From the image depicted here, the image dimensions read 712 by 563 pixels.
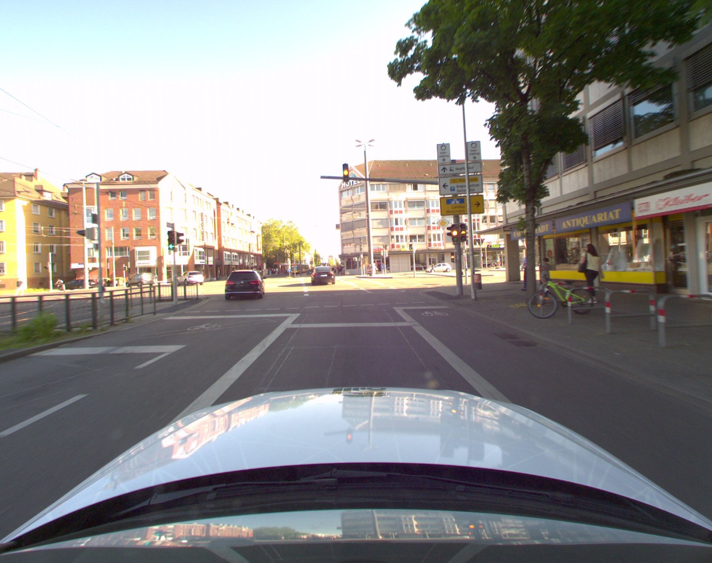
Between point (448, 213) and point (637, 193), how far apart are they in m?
6.87

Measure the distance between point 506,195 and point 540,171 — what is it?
208 centimetres

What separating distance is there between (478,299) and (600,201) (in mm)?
4853

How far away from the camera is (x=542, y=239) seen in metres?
16.3

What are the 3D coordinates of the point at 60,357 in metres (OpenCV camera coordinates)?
(-4.95, 1.25, 5.58)

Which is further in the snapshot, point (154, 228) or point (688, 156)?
point (154, 228)

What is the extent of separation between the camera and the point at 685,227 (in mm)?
9363

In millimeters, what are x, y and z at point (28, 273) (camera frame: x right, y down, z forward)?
(-53558, -1436, 53617)

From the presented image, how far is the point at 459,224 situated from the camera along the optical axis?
59.5m

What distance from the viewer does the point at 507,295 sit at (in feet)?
42.0

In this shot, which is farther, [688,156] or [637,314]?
[688,156]

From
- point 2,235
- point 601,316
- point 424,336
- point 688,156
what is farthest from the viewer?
point 2,235

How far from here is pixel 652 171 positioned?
10.2m

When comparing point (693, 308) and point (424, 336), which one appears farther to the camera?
point (693, 308)

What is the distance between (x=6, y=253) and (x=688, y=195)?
7656 centimetres

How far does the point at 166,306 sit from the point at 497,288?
14.6 meters

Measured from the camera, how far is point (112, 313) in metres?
8.91

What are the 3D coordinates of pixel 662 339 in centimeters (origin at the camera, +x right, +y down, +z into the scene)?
(497, 91, 540)

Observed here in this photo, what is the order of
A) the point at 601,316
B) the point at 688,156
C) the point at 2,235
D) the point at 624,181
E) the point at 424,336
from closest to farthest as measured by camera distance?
the point at 424,336
the point at 601,316
the point at 688,156
the point at 624,181
the point at 2,235

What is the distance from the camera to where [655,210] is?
8.53 m

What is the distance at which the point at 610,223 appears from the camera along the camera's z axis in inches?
474

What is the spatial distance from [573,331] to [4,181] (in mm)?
87081

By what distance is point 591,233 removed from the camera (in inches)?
510
